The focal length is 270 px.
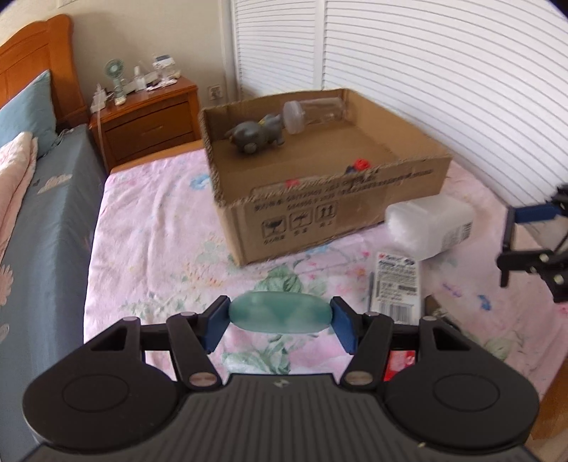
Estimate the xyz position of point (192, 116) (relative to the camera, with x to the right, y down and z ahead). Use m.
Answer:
(-0.383, -0.526, 1.007)

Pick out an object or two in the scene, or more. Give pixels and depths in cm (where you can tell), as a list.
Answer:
- shuttered doors (426,71): 43.4 cm
- grey toy animal (256,137): 32.4 cm
- clear jar (314,112)

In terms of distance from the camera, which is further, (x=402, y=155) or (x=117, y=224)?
(x=402, y=155)

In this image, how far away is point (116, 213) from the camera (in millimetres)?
303

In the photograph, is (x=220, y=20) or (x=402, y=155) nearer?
(x=402, y=155)

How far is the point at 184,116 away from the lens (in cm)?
98.3

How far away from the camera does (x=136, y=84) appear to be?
3.075 feet

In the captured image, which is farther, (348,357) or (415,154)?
(415,154)

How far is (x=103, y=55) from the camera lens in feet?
2.72

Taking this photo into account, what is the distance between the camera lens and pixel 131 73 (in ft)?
3.24

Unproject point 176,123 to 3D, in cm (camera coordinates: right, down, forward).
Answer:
(-44.6, -49.0, 98.6)

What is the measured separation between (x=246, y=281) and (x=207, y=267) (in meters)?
0.04

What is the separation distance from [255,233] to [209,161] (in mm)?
84

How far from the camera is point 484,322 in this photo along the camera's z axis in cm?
19.1

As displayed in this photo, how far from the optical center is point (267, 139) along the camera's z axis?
34.8 centimetres

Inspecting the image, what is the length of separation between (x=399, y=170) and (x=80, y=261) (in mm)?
608

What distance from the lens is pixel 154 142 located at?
984mm

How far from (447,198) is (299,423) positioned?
278 millimetres
